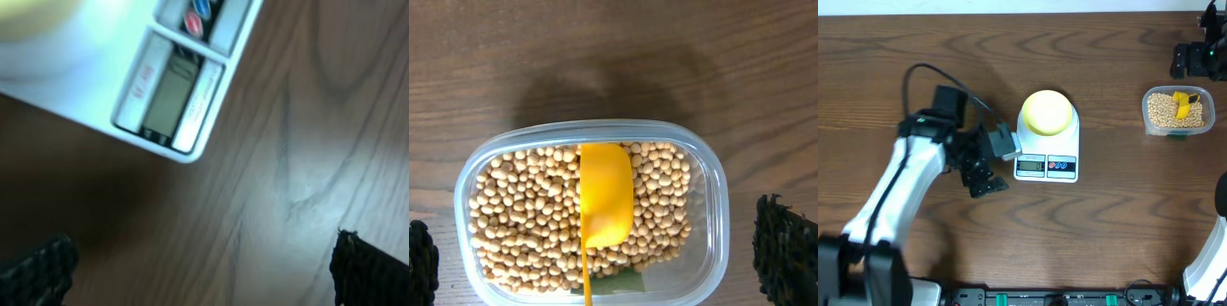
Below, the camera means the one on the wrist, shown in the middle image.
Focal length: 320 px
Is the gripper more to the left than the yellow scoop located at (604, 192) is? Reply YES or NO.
YES.
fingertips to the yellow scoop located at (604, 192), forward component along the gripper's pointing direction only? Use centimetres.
Ignoring sideways offset, the yellow scoop located at (604, 192) is ahead of the fingertips along the gripper's axis by 8.9 centimetres.
